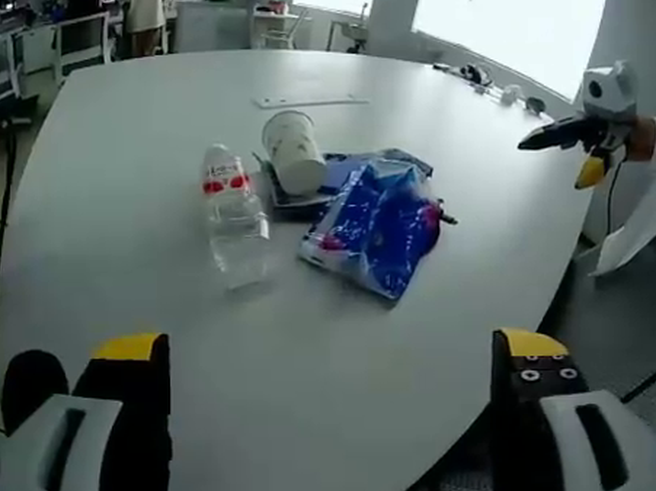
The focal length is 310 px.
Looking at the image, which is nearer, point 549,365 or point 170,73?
point 549,365

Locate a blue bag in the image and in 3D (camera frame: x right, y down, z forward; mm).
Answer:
(374, 222), at (45, -21, 292)

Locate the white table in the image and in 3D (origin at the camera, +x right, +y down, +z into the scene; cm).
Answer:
(147, 292), at (-15.2, 4.5, 22.6)

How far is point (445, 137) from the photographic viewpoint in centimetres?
61.8

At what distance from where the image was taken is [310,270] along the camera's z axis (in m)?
0.283

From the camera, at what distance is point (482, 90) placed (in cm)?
128.6

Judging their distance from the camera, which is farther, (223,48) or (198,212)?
(223,48)

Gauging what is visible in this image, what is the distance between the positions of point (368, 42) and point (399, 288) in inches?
136.46

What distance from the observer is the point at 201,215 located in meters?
0.304

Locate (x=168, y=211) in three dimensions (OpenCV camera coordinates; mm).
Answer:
(-172, -32, 297)

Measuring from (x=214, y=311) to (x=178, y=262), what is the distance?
0.208ft

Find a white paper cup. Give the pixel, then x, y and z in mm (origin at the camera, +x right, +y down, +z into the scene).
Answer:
(294,154), at (-35, -93, 306)

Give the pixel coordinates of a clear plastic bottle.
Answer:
(234, 214)

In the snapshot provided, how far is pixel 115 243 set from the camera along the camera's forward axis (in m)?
0.249

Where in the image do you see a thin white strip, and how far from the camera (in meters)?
(314, 100), 0.620 meters

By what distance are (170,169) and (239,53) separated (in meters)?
0.805

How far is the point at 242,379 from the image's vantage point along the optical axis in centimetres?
19.8

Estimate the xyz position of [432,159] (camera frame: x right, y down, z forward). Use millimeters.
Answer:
(191, -153, 517)

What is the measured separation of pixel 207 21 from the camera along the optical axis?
1211mm

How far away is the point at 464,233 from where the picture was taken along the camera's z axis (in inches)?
14.66

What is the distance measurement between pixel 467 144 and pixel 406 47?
2.642 metres

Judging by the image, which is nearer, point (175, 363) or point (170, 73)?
point (175, 363)
